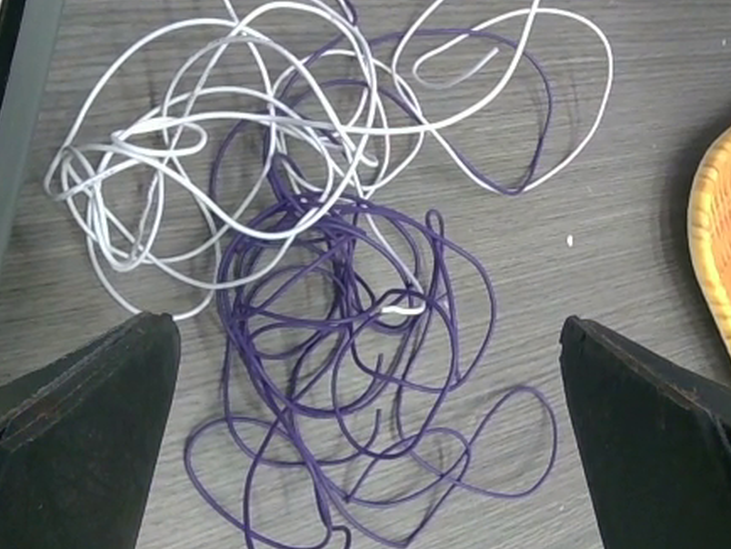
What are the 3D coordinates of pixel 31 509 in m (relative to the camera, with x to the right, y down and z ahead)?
(-0.044, 0.031, 0.088)

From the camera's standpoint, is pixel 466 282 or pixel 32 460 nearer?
pixel 32 460

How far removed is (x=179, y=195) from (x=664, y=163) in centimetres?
26.4

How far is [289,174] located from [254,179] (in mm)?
15

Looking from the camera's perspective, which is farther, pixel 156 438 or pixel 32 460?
pixel 156 438

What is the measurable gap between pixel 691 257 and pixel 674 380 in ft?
0.909

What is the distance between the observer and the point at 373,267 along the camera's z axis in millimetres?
288

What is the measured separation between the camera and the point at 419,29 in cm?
29.5

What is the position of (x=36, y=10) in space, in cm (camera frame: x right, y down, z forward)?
(-8.7, -7.0, 17.4)

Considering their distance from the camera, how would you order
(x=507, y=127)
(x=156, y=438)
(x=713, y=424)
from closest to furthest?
(x=713, y=424) < (x=156, y=438) < (x=507, y=127)

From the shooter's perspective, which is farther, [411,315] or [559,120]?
[559,120]

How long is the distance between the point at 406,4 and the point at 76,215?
0.548 ft

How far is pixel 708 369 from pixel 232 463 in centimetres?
27.7

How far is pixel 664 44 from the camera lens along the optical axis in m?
0.362

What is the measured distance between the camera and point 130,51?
0.780ft

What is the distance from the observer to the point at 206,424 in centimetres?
25.5

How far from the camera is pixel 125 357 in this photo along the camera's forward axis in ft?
0.391

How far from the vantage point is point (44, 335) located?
233 mm

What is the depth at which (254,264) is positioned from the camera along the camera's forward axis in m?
0.263

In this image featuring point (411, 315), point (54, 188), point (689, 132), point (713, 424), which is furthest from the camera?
point (689, 132)

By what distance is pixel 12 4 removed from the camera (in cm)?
19.3

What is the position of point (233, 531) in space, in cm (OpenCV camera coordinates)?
(-5.1, 10.0, 26.3)
